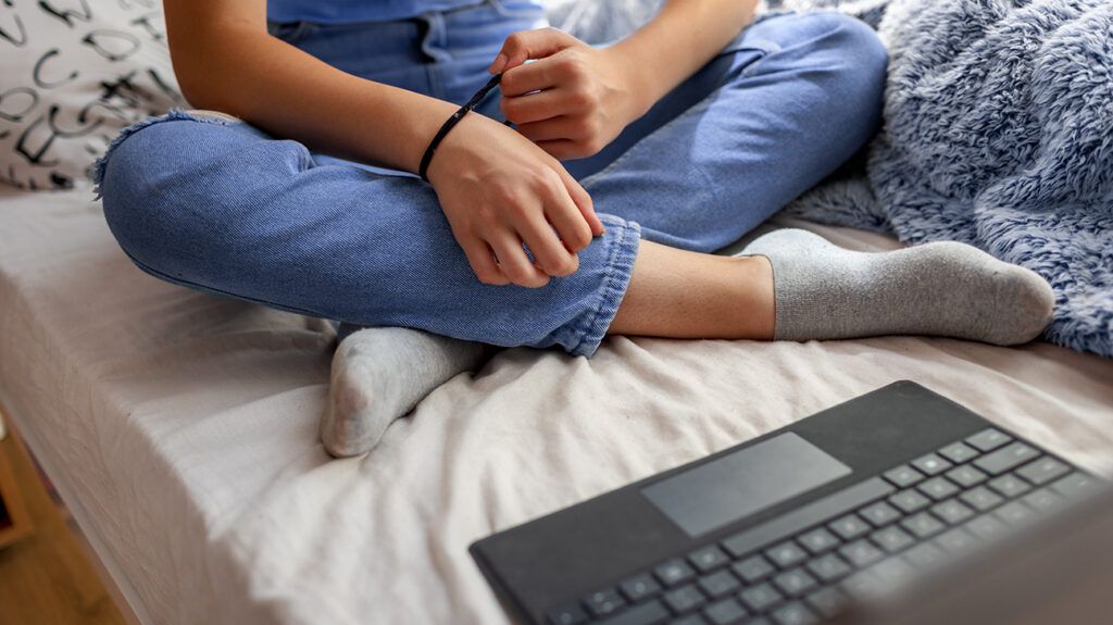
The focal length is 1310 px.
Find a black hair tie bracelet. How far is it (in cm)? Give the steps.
Position in the image: (454, 123)
Edge pixels: (417, 174), (499, 74)
Size in pixels = sqrt((499 - 417)**2 + (174 - 74)**2) = 129 px
Physical size ~ 8.0 cm
Depth = focal length * physical size / size in pixels = 1310 * 8.0 / 129 = 81.2 cm
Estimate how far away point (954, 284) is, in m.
0.815
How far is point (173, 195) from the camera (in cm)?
77.2
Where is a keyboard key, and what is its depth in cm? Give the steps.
Position in the image: (804, 517)
Edge pixels: (725, 548), (889, 484)
Size in pixels = sqrt((889 - 725)**2 + (548 - 484)**2) = 176 px
Physical size ~ 8.8 cm
Depth = focal length * physical size / size in pixels = 1310 * 8.8 / 176 = 65.5 cm
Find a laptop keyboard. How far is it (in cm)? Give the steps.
Position in the image: (842, 539)
Edge pixels: (553, 624), (1092, 477)
Size in pixels = sqrt((1092 - 553)**2 + (624 - 477)**2) = 559 px
Physical size ~ 27.2 cm
Depth = focal length * physical size / size in pixels = 1310 * 27.2 / 559 = 63.7 cm
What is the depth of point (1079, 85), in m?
0.874
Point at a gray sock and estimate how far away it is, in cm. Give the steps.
Position in the image: (899, 291)
Edge pixels: (739, 253), (1051, 304)
Size in pixels = sqrt((1051 - 739)**2 + (304 - 253)**2) = 316 px
Physical size ~ 20.0 cm
Depth = focal length * physical size / size in pixels = 1310 * 20.0 / 316 = 82.9 cm
